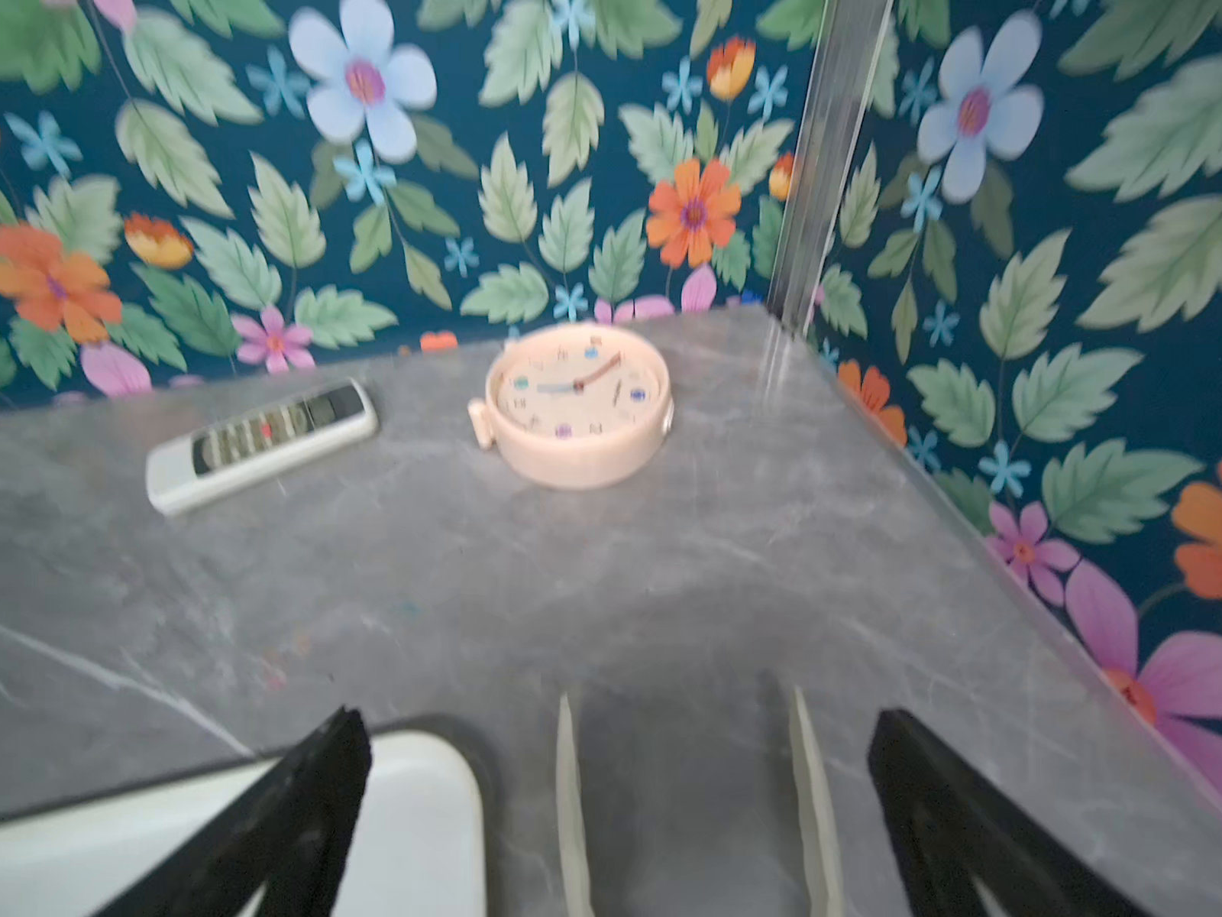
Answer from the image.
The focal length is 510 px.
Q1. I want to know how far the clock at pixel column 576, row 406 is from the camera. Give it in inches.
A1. Somewhere near 13 inches.

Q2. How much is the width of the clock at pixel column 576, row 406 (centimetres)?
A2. 13 centimetres, roughly.

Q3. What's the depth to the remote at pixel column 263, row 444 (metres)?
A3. About 0.34 metres.

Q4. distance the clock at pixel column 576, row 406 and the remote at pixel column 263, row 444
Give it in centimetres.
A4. My estimate is 21 centimetres.

